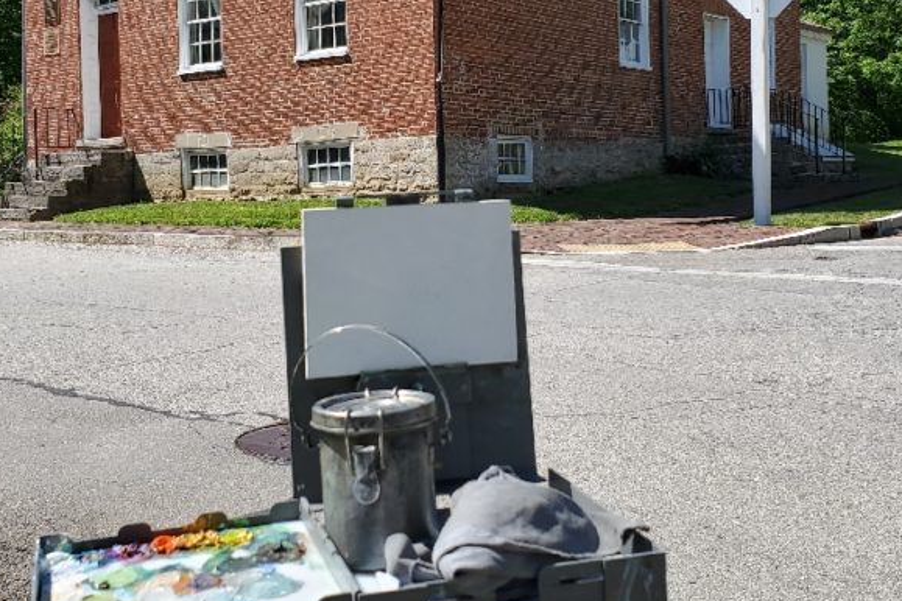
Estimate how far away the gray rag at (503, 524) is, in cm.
156.6
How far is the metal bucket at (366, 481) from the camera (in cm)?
170.3
